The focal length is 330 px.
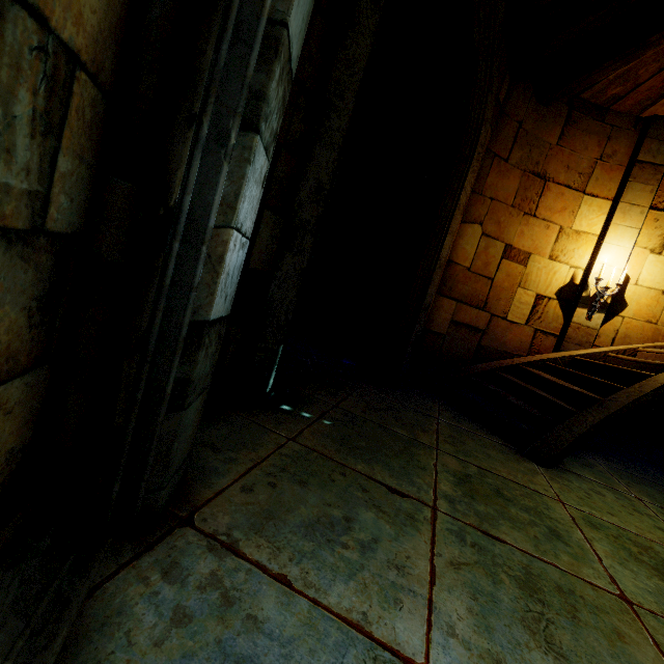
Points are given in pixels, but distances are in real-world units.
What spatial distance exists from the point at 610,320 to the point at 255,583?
24.0ft

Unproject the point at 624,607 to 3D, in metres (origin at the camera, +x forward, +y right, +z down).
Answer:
(1.85, 1.63, 1.54)

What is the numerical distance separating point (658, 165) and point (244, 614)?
27.5 ft

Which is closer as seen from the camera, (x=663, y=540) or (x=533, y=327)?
(x=663, y=540)

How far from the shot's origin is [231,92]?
1.14 meters

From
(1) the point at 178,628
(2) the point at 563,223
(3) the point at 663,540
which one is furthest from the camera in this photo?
(2) the point at 563,223

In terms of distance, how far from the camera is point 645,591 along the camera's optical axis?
2055 millimetres

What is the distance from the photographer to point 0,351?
790 mm

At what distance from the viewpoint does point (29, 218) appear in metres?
0.77

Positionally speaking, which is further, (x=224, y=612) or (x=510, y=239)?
(x=510, y=239)

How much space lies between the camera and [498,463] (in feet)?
11.3

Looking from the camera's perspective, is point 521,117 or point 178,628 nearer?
point 178,628

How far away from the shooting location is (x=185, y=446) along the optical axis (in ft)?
4.97

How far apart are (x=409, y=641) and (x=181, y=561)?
0.94 metres

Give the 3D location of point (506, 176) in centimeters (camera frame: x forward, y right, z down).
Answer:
(582, 306, -272)

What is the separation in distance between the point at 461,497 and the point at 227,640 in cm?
194

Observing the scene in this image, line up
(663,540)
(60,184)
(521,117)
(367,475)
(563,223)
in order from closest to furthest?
(60,184) → (367,475) → (663,540) → (521,117) → (563,223)

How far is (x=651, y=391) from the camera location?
3.78 m

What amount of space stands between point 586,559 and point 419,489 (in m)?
1.13

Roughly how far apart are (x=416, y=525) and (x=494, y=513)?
2.68 feet

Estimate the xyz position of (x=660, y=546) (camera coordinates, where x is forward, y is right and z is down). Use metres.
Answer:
(2.72, 2.69, 1.76)

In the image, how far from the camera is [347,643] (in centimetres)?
120

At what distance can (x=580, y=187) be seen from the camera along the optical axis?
19.8 feet
